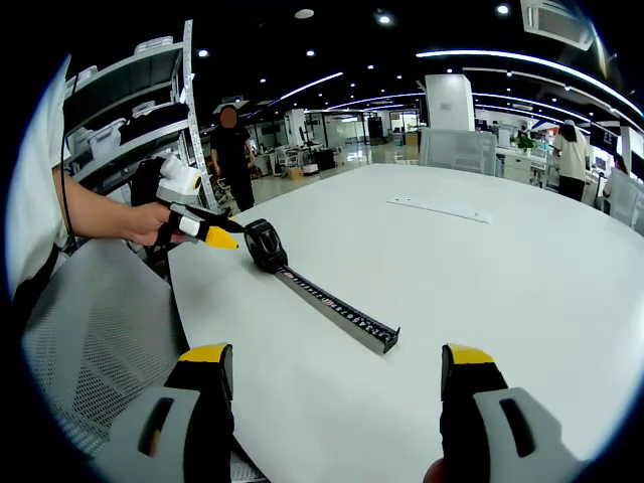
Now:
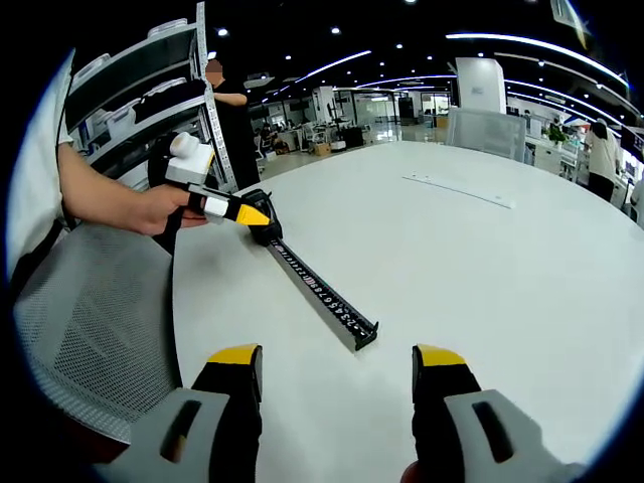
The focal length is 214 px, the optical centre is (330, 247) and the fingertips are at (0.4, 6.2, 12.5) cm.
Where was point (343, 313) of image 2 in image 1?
[366, 325]
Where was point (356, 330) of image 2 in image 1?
[381, 337]
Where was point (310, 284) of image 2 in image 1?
[329, 304]
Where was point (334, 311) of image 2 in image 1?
[358, 325]
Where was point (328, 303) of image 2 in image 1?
[351, 319]
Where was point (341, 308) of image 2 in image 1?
[363, 321]
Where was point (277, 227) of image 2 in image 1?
[283, 255]
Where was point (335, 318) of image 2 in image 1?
[361, 330]
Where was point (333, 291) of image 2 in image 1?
[353, 308]
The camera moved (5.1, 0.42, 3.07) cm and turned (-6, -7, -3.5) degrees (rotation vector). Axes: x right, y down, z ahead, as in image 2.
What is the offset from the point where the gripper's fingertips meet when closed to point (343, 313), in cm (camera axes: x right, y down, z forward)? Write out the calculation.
In image 1: (366, 325)
Lens distortion: small
Without the rotation = (366, 325) rotated by (6, 7, 3.5) degrees = (388, 305)
Disparity in x = 388 - 343 = 45 px
Pixels from centre = 388 - 330 = 58 px
Depth = (focal length × move right - pixels from centre × move ahead) / disparity = (214 × 5.1 - 58 × 3.07) / 45 = (1091.4 - 178.06) / 45 = 913.34 / 45 = 20.3 cm
Right of the camera ≈ 1.3 cm
Down from the camera ≈ 6.5 cm
From the fingertips = (right, down, depth) - fingertips = (1.3, 6.5, 20.3) - (0.4, 6.2, 12.5) = (0.9, 0.3, 7.8) cm
Would closing now pinch that exact spot? no
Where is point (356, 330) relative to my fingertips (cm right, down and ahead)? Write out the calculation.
In image 1: (381, 337)
Lens distortion: too large to triangulate
Depth ≈ 17.5 cm
Right of the camera ≈ 2.2 cm
Down from the camera ≈ 7.2 cm
From the fingertips = (right, down, depth) - fingertips = (2.2, 7.2, 17.5) - (0.4, 6.2, 12.5) = (1.8, 1.0, 5.0) cm
Would closing now pinch that exact spot? no
